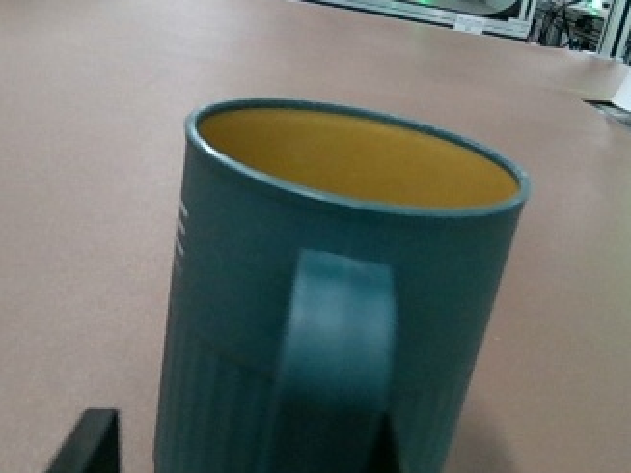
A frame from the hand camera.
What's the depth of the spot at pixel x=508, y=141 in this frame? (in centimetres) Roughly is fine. 63
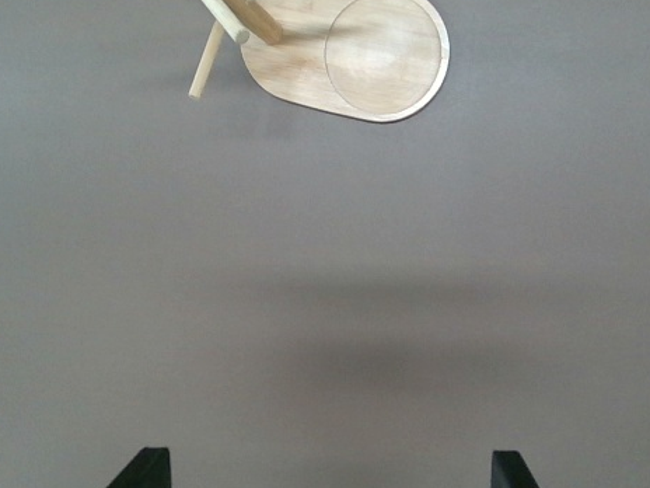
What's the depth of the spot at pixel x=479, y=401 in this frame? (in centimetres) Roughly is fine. 60
